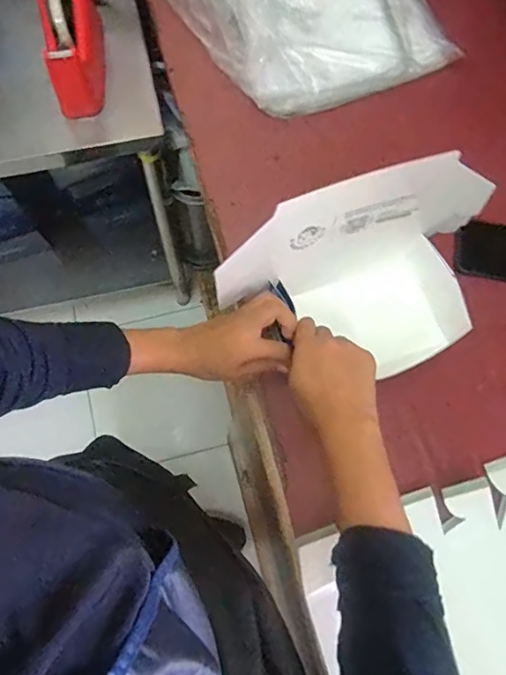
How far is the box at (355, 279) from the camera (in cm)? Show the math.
Edge pixels: (214, 279), (457, 279)
Actual span ≈ 23.9 cm
Span in the image = 457 - 214 = 243 px
Focal length ≈ 500 px
Distance from the camera = focal length × actual span / span in the image = 500 × 23.9 / 243 = 49.2 cm
